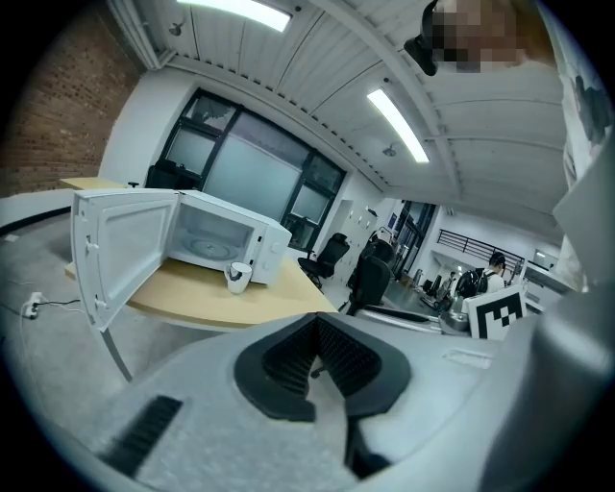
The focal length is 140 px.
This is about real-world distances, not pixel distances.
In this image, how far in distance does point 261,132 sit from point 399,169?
2.794 meters

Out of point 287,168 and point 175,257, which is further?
point 287,168

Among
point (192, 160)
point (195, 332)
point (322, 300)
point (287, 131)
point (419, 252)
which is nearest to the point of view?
point (195, 332)

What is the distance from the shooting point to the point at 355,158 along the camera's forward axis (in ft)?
8.990

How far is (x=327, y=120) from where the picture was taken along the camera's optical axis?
2.068 m

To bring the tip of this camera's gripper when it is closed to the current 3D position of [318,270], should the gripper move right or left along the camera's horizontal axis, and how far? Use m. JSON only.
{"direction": "right", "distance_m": 0.113}

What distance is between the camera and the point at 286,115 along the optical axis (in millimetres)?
1994

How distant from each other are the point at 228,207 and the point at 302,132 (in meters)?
2.664

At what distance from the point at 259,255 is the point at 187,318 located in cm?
31.4

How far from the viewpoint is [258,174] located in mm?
2440

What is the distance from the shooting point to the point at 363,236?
304.3cm

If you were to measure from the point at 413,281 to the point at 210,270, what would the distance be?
6.681 m

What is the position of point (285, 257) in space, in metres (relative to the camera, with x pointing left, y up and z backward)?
(0.183, -0.082, -1.050)

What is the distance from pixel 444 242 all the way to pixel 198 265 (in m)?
7.149

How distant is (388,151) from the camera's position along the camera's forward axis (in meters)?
1.674

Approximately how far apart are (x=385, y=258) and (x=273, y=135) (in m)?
2.866

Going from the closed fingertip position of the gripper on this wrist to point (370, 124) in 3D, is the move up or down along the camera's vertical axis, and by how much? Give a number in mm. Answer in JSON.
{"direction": "up", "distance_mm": 1933}

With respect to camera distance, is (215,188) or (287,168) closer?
(215,188)

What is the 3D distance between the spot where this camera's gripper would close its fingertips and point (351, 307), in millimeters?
959

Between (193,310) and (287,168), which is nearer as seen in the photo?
(193,310)

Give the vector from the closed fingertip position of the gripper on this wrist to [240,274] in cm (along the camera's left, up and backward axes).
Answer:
(23.2, -3.8, -32.2)

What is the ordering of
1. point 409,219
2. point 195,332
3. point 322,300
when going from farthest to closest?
point 409,219, point 322,300, point 195,332

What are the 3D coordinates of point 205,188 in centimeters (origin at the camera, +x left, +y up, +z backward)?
(183.8, 99.5, -210.4)

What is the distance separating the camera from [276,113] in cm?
193.7

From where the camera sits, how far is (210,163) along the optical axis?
200.3cm

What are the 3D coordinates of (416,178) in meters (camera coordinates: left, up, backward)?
(-2.168, 1.391, -2.433)

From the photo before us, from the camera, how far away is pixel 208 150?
1.911m
